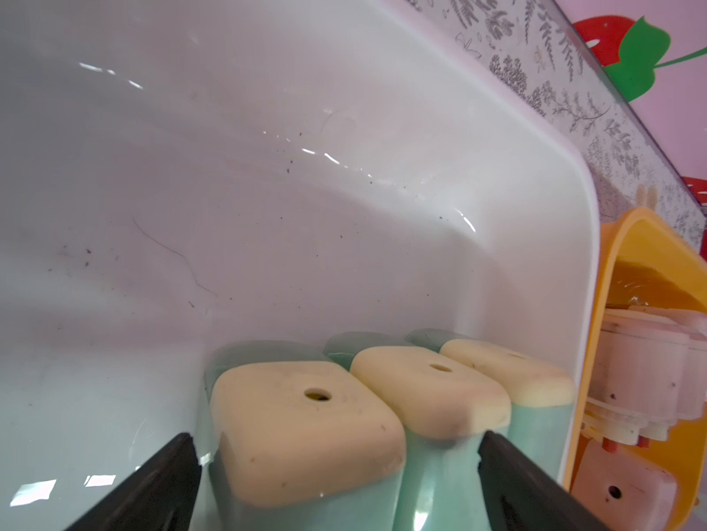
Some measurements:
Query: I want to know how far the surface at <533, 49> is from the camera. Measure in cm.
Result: 24.8 centimeters
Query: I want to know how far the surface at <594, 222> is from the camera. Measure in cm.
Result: 16.6 centimeters
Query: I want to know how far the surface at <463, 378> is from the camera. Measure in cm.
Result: 11.6 centimeters
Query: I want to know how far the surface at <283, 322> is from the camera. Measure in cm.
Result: 14.9 centimeters
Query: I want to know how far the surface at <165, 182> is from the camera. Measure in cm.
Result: 12.0 centimeters
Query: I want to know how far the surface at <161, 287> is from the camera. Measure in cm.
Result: 12.1 centimeters
